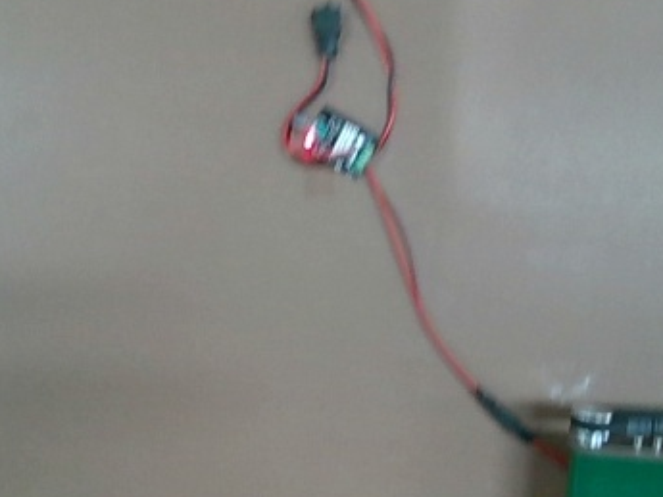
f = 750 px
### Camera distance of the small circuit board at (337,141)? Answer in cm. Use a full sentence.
The camera's distance to the small circuit board at (337,141) comes out to 55.6 centimetres.

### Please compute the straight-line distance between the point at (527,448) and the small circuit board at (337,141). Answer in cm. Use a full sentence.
In the real scene, the point at (527,448) and the small circuit board at (337,141) are separated by 28.0 centimetres, point to point.

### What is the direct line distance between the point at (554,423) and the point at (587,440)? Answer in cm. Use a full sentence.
The distance of the point at (554,423) from the point at (587,440) is about 6.5 centimetres.

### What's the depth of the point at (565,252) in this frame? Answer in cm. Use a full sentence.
Relative to the camera, the point at (565,252) sits at a depth of 58.0 centimetres.

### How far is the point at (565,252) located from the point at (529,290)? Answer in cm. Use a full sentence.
A string stretched from the point at (565,252) to the point at (529,290) would measure 4.0 centimetres.

